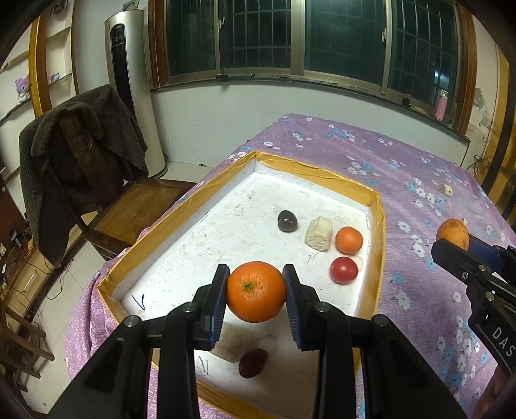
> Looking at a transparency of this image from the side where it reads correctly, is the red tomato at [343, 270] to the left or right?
right
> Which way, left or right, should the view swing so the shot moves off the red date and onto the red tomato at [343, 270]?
right
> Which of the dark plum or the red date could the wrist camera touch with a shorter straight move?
the red date
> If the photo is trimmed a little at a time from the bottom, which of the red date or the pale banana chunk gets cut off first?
the red date
